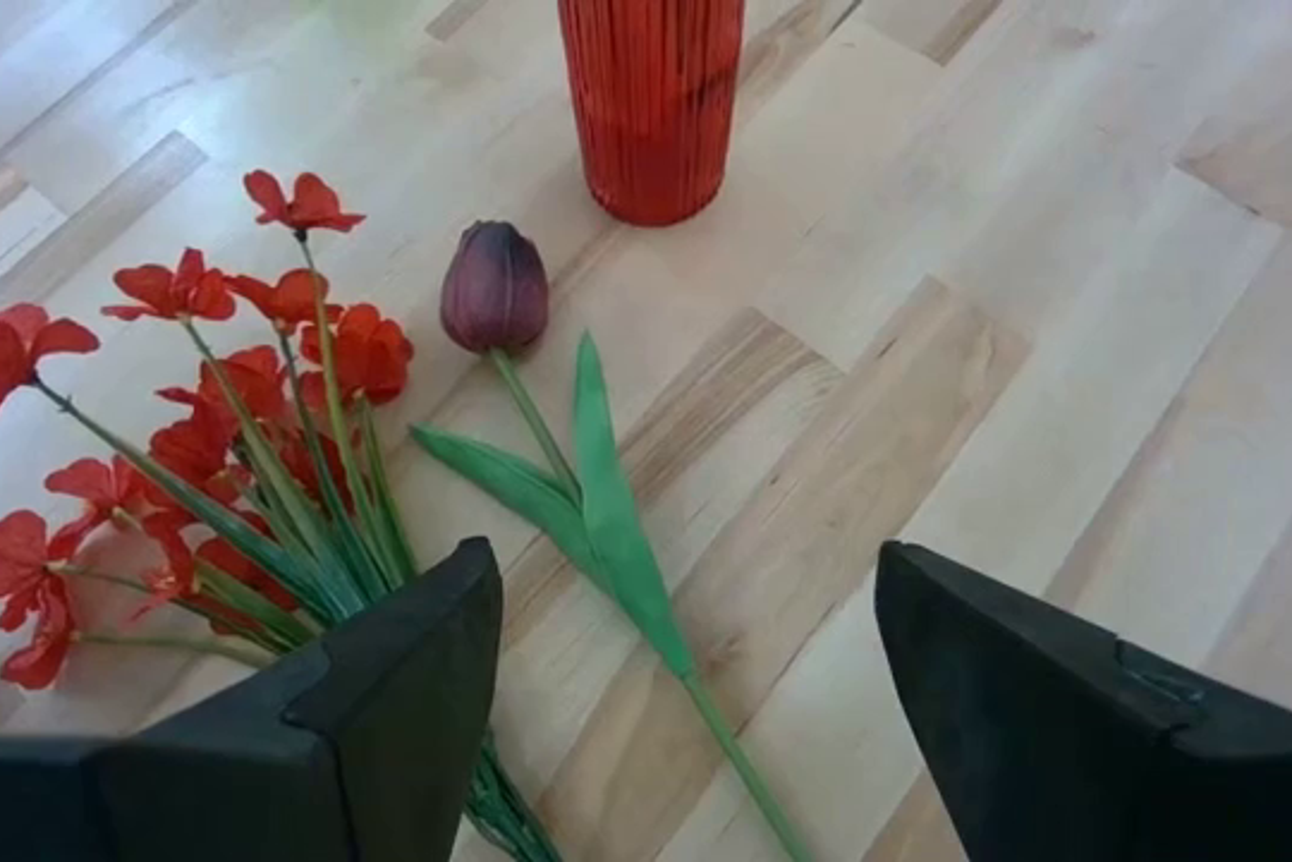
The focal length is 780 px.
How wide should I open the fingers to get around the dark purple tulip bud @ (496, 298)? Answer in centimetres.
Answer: 3.3 cm
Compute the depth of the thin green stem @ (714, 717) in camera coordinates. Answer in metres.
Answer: 0.225 m
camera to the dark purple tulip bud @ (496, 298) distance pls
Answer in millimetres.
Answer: 243 mm
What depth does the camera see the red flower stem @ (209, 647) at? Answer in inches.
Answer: 9.4 in
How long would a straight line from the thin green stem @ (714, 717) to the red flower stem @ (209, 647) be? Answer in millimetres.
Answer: 156 mm
